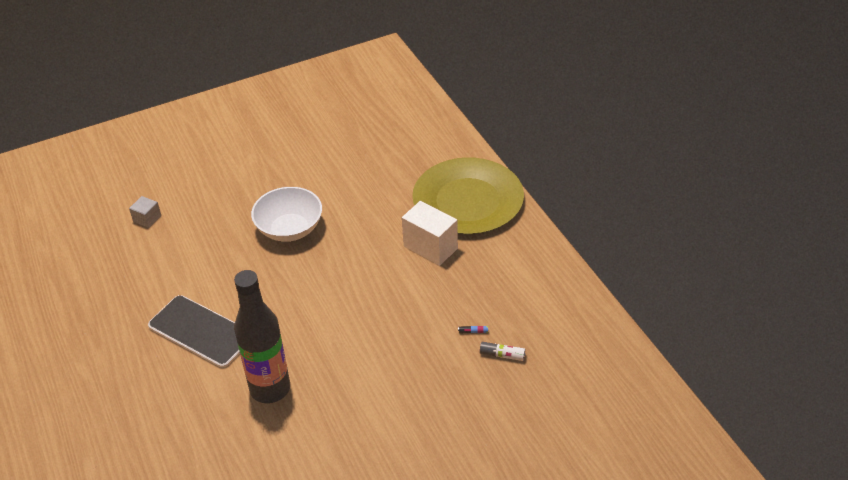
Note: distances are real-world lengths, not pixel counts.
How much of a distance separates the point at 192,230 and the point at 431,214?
0.406 m

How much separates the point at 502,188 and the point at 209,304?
20.64 inches

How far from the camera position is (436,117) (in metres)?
2.001

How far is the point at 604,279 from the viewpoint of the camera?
259.4 cm

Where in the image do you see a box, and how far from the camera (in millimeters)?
[430, 233], 1700 millimeters

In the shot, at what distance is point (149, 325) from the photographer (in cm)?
166.1

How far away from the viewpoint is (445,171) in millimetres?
1879

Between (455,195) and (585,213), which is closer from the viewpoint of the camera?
(455,195)

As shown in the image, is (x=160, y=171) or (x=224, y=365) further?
(x=160, y=171)

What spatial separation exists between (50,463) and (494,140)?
5.655ft

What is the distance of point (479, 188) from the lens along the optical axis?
1857 millimetres

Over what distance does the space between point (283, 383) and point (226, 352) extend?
0.399 ft

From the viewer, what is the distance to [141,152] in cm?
196.0

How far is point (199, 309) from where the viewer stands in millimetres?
1680

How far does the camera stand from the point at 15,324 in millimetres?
1682

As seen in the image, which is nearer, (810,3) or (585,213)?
(585,213)

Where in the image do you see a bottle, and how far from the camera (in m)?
(259, 342), 1.465 m

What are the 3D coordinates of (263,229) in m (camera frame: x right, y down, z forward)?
(-0.262, -0.017, 1.787)

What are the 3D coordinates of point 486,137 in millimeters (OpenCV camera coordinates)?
(170, -279, 2975)
